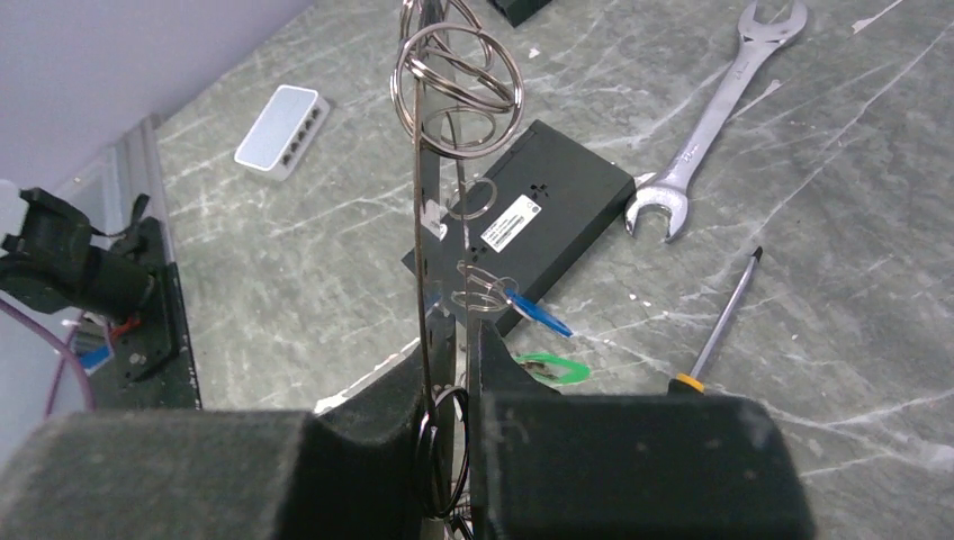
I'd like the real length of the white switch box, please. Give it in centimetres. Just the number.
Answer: 10.7
